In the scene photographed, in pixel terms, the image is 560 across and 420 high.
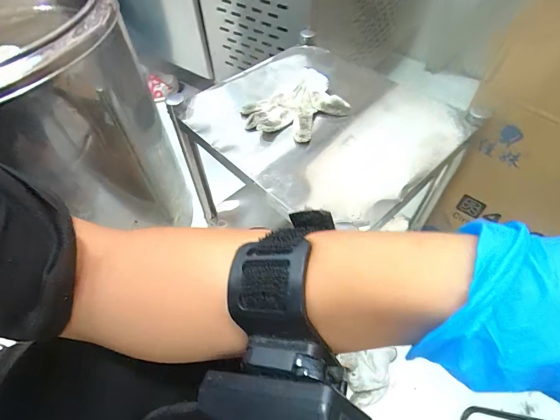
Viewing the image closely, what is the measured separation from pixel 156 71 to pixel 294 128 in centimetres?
85.8

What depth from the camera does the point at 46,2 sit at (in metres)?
0.587

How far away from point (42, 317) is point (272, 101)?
0.433m

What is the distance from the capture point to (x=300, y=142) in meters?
0.472

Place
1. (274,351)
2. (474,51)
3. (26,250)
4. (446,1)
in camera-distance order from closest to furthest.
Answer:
(274,351) → (26,250) → (446,1) → (474,51)

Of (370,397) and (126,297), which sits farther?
(370,397)

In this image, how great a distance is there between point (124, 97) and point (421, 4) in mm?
944

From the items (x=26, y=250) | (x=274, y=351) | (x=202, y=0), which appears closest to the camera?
(x=274, y=351)

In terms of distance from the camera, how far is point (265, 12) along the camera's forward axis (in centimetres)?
68.1

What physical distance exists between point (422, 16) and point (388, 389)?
1.105m

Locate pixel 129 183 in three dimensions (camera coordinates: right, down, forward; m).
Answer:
(-0.272, -0.048, 0.576)

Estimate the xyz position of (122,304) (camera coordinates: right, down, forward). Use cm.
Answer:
(-8.3, 5.0, 16.8)

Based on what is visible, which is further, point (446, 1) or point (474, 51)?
point (474, 51)

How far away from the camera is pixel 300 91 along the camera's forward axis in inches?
21.77

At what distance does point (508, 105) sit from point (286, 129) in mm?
319

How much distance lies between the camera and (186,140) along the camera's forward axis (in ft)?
1.831

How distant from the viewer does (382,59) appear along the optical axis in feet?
3.346

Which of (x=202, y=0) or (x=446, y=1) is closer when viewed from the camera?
(x=202, y=0)

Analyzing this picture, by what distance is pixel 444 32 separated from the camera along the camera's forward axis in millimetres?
1152

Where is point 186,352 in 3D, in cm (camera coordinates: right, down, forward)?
(-4.8, 7.4, 16.5)

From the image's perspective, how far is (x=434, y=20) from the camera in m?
1.089

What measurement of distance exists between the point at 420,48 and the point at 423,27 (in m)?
0.095

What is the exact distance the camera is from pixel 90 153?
53.1 centimetres
